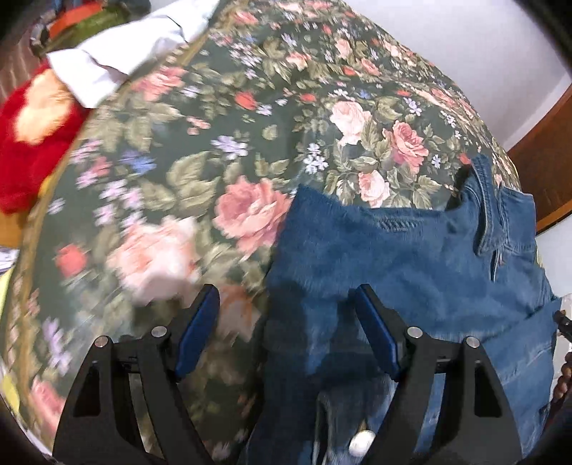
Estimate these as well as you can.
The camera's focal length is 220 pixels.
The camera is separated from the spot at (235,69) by 17.6 centimetres.
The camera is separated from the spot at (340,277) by 12.2 centimetres.
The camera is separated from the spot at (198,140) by 15.4 centimetres.
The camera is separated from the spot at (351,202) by 18.3 centimetres.
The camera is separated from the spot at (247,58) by 18.8 centimetres.
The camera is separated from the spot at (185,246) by 12.5 centimetres.
